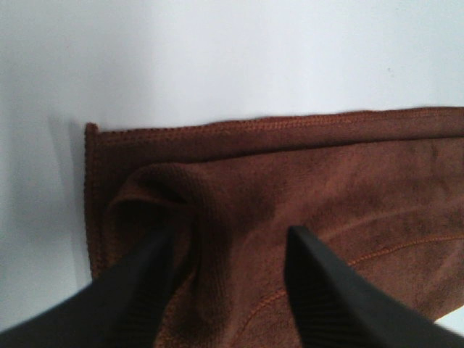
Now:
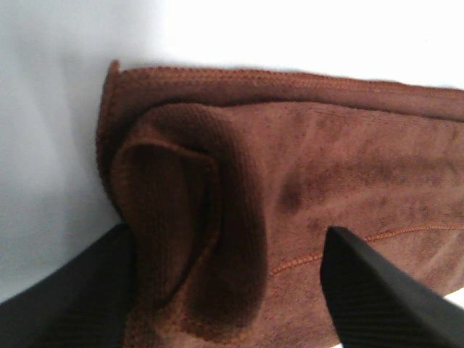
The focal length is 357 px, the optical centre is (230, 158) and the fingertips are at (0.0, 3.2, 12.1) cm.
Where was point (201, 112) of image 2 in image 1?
[178, 171]
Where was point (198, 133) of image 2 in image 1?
[176, 188]
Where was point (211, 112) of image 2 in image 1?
[187, 172]
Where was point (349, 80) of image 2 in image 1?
[317, 117]
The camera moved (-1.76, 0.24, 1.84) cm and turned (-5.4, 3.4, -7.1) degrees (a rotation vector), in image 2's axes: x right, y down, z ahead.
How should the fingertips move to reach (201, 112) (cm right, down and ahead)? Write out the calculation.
Match in image 1: (178, 171)
Lens distortion: small
With the camera's turn undone = (178, 171) rotated by (5.4, -3.4, 7.1) degrees = (157, 129)
Disparity in x = 157 - 201 = -44 px
Pixels from centre = 157 - 230 = -73 px
Depth = (focal length * move right - pixels from centre * move ahead) / disparity = (357 * (-1.76) - (-73) * 1.84) / (-44) = (-628.32 - (-134.32)) / (-44) = -494 / (-44) = 11.2 cm
Right of the camera = (x - centre x) * depth / focal length = (201 - 230) * 11.2 / 357 = -0.9 cm
Down from the camera = (y - centre y) * depth / focal length = (112 - 158) * 11.2 / 357 = -1.4 cm
Offset = (right, down, depth) - fingertips = (-0.9, -1.4, 11.2) - (0.0, 3.2, 12.1) = (-0.9, -4.6, -0.9) cm
Between the fingers? no
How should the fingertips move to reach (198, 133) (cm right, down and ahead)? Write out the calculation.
Match in image 1: (176, 188)
Lens distortion: small
With the camera's turn undone = (176, 188) rotated by (5.4, -3.4, 7.1) degrees = (153, 146)
Disparity in x = 153 - 198 = -45 px
Pixels from centre = 153 - 230 = -77 px
Depth = (focal length * move right - pixels from centre * move ahead) / disparity = (357 * (-1.76) - (-77) * 1.84) / (-45) = (-628.32 - (-141.68)) / (-45) = -486.64 / (-45) = 10.8 cm
Right of the camera = (x - centre x) * depth / focal length = (198 - 230) * 10.8 / 357 = -1.0 cm
Down from the camera = (y - centre y) * depth / focal length = (133 - 158) * 10.8 / 357 = -0.8 cm
Offset = (right, down, depth) - fingertips = (-1.0, -0.8, 10.8) - (0.0, 3.2, 12.1) = (-1.0, -4.0, -1.3) cm
Between the fingers? no
